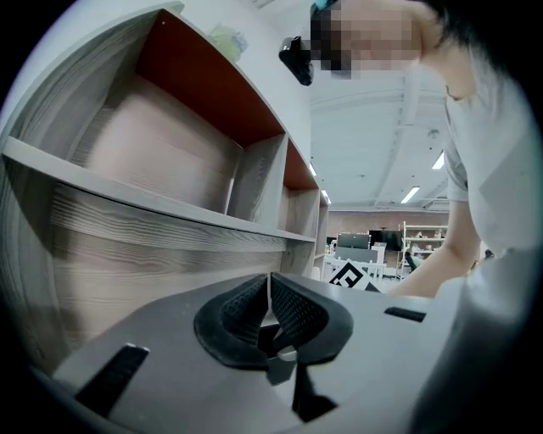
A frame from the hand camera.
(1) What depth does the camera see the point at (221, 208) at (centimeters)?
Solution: It's 28.1 cm away.
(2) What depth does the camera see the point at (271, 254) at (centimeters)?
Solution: It's 44.4 cm away.
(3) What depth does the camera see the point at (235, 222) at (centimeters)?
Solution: It's 15.0 cm away.
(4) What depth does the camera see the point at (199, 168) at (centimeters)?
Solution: It's 23.2 cm away.
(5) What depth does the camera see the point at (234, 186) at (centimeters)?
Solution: It's 28.9 cm away.
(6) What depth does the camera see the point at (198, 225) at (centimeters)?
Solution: It's 22.2 cm away.
